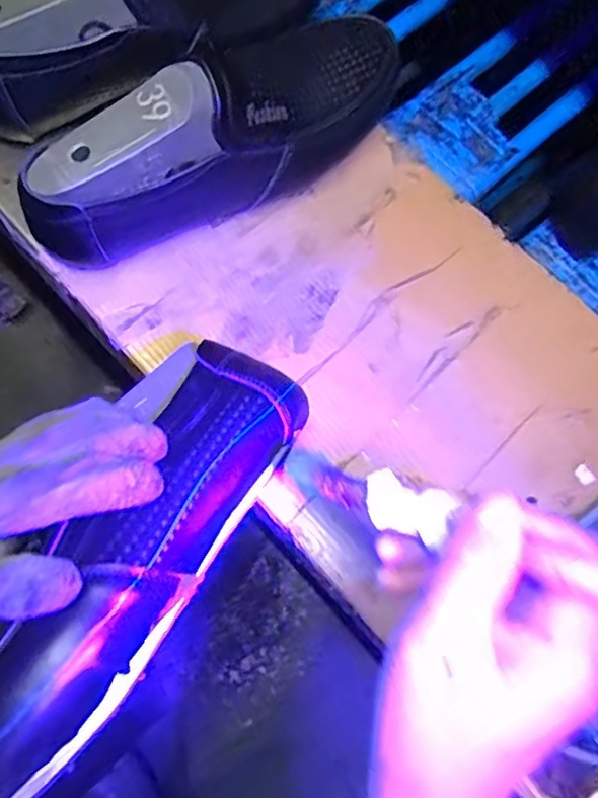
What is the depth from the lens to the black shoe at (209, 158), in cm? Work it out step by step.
Edge pixels: (25, 213), (400, 58)
Physical span across the view ≈ 24.6 cm
Apparent span = √((400 − 25)² + (213 − 58)²) = 406 px
Focal length ≈ 610 px
Distance from the camera = focal length × physical span ÷ apparent span = 610 × 24.6 ÷ 406 = 37.0 cm
